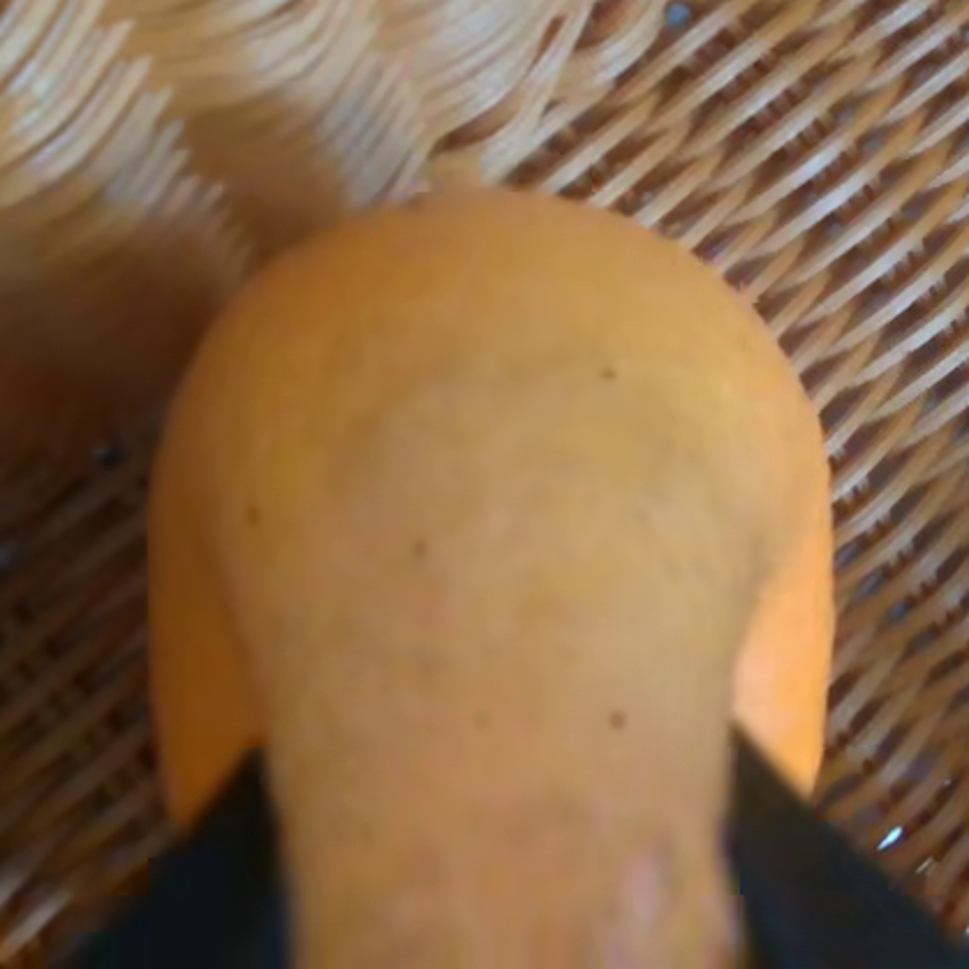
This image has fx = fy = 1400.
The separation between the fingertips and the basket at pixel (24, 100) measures 67 mm.
